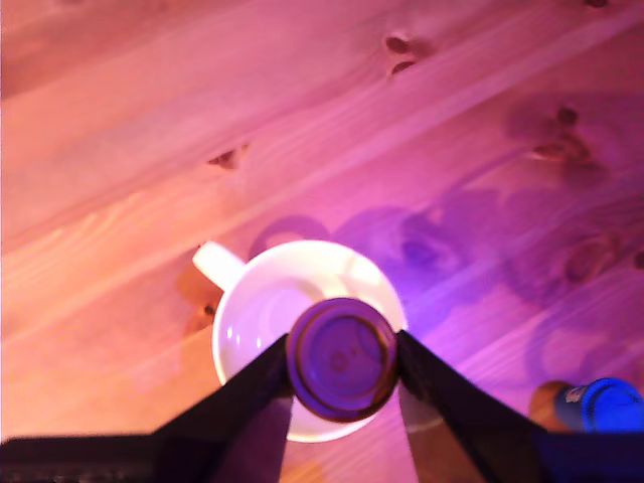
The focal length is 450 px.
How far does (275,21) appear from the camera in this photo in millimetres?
316

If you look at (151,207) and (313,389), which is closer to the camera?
(313,389)

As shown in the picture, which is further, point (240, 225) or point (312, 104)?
point (312, 104)

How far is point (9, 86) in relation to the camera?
11.32 inches

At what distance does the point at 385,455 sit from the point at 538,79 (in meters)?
0.273

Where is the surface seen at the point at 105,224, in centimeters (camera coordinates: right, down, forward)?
(-13.1, -1.3, 27.2)

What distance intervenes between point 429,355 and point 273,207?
19.1 centimetres

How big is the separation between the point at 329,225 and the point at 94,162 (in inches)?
5.90

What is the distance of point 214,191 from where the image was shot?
28.3 cm

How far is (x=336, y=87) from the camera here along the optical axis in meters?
0.309

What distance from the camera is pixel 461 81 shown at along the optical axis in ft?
1.047

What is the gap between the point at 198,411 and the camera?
0.086 metres

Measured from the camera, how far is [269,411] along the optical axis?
0.096 m

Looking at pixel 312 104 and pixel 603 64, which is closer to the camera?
pixel 312 104

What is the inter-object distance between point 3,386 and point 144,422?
0.078 m

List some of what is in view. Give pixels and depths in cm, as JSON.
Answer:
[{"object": "cup", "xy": [264, 301], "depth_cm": 22.4}, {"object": "blue capsule", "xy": [601, 405], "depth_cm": 23.4}, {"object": "brown capsule", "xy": [342, 359], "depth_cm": 11.0}]

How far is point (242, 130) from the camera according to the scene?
0.295 m

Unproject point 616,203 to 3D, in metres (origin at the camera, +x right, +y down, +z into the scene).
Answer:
(0.196, -0.028, 0.308)
